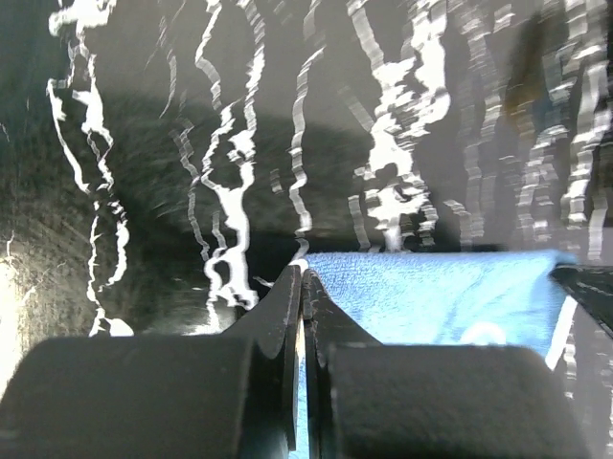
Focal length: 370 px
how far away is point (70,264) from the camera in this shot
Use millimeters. 154 mm
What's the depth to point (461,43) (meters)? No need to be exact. 0.25 m
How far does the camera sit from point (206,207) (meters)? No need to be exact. 0.18 m
